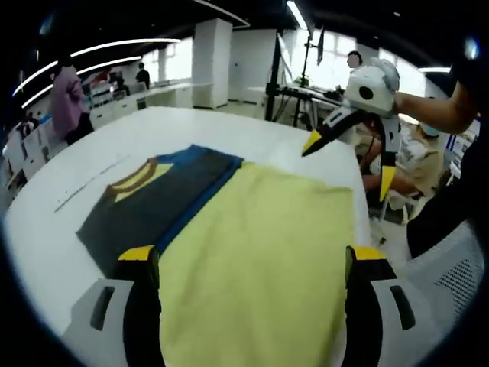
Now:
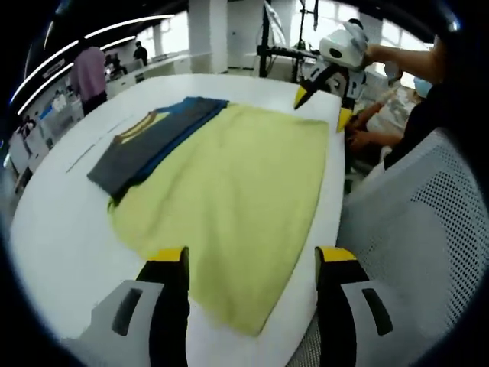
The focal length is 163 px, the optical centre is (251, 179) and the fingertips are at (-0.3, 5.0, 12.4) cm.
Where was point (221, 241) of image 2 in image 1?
[257, 350]
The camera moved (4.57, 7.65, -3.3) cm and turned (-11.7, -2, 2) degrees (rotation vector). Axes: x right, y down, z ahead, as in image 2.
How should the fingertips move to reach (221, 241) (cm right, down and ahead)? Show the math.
In image 1: (257, 350)
Lens distortion: too large to triangulate
Depth by eye: about 15.1 cm
Right of the camera: about -2.9 cm
Down from the camera: about 6.2 cm
From the fingertips = (right, down, depth) - fingertips = (-2.9, 6.2, 15.1) - (-0.3, 5.0, 12.4) = (-2.6, 1.2, 2.7) cm
Between the fingers? no
